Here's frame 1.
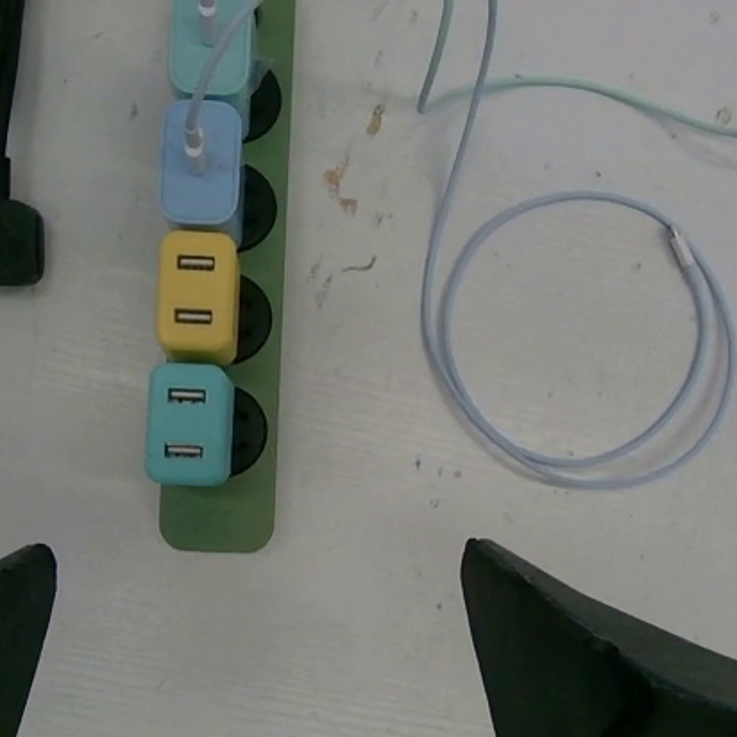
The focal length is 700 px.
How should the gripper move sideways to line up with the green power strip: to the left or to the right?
Left.
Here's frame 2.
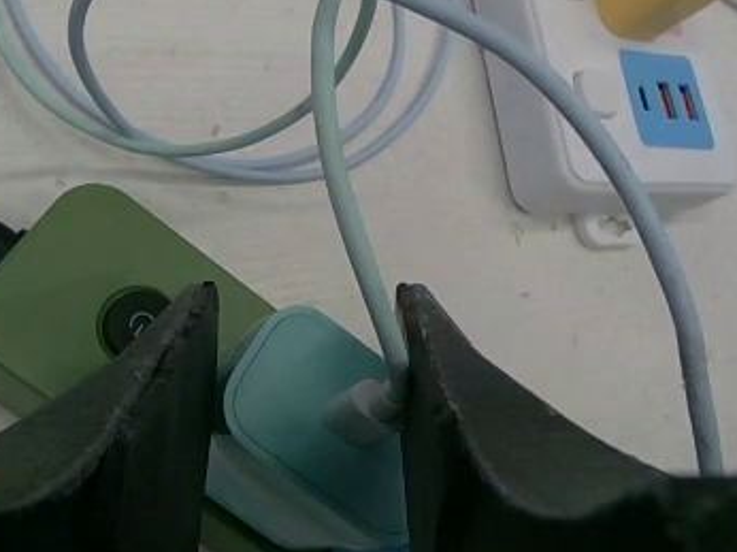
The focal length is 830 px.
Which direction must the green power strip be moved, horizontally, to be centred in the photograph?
Right.
